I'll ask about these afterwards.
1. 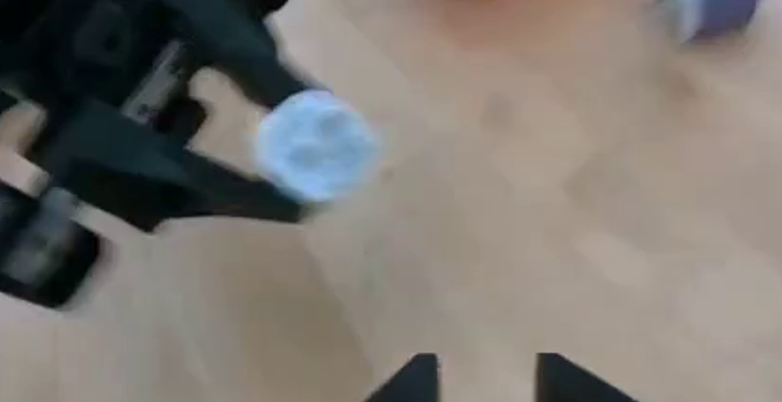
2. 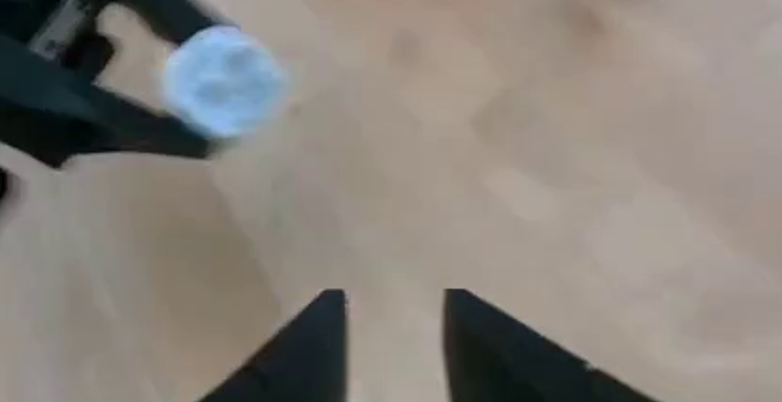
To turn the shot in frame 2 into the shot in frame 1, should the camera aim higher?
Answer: Yes.
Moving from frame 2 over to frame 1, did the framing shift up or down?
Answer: Up.
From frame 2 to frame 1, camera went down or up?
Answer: Up.
